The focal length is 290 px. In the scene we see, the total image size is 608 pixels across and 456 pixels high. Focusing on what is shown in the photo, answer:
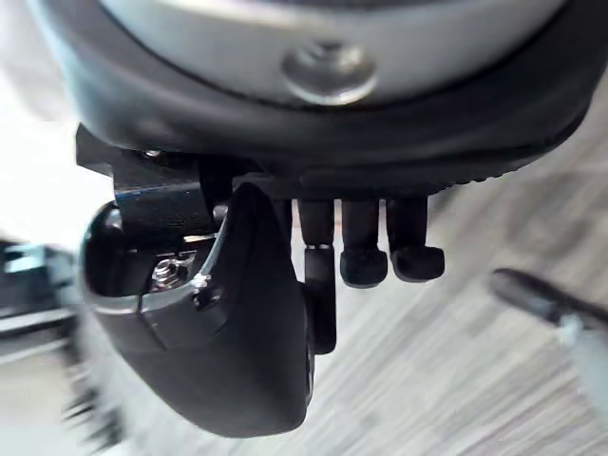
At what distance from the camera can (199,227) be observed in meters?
0.060

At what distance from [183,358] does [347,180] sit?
55mm

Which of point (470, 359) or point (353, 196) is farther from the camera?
point (470, 359)

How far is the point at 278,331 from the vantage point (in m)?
0.070

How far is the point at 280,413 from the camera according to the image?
0.254ft

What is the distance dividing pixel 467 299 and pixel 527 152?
2.061ft

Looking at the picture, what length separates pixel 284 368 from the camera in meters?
0.073

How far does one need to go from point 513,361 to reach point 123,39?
0.751 metres

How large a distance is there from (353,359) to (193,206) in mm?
858

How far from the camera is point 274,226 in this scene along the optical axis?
7.1 centimetres

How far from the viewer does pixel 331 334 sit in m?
0.132

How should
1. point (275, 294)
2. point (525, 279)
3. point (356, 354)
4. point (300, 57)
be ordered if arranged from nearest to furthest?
point (300, 57)
point (275, 294)
point (525, 279)
point (356, 354)

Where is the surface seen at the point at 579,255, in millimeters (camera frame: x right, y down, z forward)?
(461, 40, 488)

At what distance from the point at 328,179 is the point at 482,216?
1.922ft

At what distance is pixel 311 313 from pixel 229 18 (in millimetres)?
109

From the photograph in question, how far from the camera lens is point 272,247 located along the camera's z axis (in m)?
0.069

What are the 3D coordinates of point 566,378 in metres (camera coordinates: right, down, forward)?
(0.480, 0.275, 0.527)

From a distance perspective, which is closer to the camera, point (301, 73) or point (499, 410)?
point (301, 73)

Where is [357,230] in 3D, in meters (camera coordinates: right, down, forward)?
(0.022, -0.001, 0.134)

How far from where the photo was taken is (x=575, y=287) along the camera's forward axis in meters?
0.497

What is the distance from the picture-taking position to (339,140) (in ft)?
0.183

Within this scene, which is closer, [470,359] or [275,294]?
[275,294]

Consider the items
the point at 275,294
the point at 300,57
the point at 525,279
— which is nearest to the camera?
the point at 300,57
